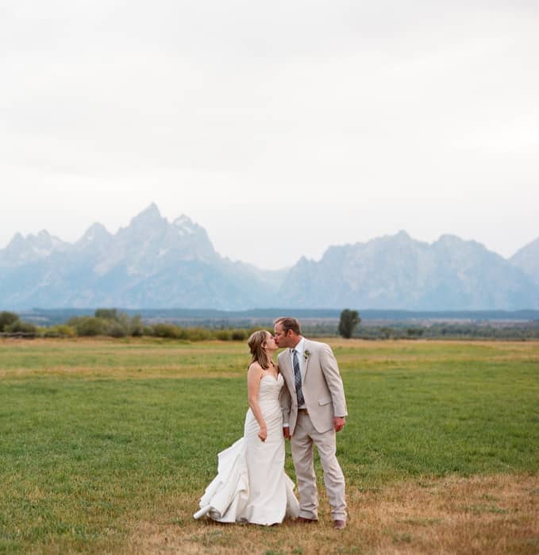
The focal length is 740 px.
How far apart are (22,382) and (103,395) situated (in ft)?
22.8

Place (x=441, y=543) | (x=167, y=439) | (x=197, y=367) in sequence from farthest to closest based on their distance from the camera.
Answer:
(x=197, y=367) → (x=167, y=439) → (x=441, y=543)

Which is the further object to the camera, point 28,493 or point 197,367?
point 197,367

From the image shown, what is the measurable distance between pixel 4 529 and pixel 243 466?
3.29 metres

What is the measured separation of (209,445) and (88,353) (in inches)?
1621

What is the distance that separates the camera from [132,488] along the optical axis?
494 inches

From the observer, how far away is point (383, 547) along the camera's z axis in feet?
29.1

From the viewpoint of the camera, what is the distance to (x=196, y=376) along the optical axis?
123ft

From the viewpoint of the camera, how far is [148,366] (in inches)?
1734

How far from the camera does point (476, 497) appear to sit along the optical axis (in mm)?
12086

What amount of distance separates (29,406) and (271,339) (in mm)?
15898

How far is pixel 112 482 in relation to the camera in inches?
514

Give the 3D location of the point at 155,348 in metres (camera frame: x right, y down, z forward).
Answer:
(-10.40, 6.50, 67.62)

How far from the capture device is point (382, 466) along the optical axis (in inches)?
582

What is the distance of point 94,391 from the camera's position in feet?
95.2

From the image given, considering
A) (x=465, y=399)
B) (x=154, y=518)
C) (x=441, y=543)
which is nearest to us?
(x=441, y=543)

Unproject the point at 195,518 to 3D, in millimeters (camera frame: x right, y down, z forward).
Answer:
(-1026, 3355, 10328)

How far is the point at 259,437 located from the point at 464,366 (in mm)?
35986

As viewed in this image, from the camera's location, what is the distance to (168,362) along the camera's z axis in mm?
47562

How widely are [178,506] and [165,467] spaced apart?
3259 mm

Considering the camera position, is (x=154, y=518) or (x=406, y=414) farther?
(x=406, y=414)

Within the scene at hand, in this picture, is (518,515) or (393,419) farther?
(393,419)

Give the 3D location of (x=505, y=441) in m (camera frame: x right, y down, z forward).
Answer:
(5.64, 3.93, 17.77)
